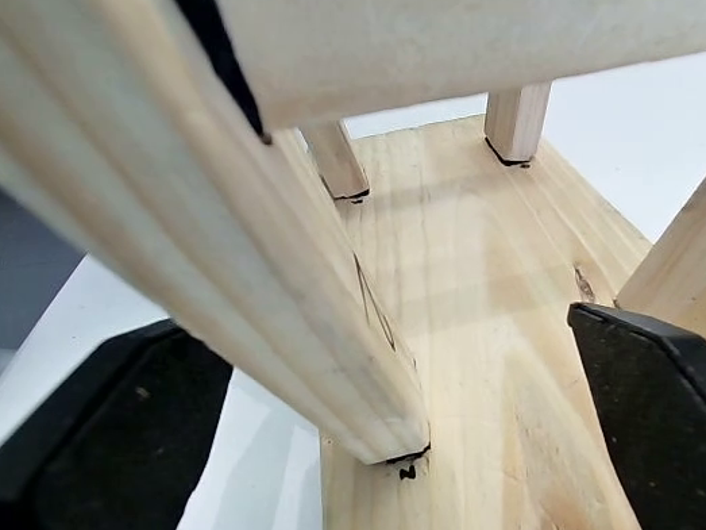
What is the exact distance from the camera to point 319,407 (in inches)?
3.08

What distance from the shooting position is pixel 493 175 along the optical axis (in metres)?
0.222

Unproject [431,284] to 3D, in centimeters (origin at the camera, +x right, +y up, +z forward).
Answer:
(3.3, -0.8, 16.9)

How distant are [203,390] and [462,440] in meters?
0.075

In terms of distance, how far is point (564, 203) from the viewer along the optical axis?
19.0 cm

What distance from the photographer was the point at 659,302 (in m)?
0.115

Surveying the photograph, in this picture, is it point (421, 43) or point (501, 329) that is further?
point (501, 329)

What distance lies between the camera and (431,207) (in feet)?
0.693

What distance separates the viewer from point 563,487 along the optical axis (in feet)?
0.323

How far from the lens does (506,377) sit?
12.6 cm

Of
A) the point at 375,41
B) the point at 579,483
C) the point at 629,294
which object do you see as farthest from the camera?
the point at 629,294

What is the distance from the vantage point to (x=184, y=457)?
0.243 feet

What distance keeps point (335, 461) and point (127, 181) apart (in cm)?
9.6

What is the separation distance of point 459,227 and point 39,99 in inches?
6.56

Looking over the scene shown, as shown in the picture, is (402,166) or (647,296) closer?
(647,296)

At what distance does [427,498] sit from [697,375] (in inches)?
2.96

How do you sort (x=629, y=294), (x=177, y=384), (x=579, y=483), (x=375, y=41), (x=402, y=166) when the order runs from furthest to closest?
(x=402, y=166)
(x=629, y=294)
(x=579, y=483)
(x=177, y=384)
(x=375, y=41)

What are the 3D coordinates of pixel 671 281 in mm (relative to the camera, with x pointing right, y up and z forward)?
(92, -5, 109)

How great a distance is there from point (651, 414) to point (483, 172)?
0.183m

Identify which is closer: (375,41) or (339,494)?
(375,41)

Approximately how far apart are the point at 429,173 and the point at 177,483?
200mm

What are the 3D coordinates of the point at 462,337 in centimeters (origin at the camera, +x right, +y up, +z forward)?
(4.0, -2.6, 14.3)

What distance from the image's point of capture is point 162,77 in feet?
0.167
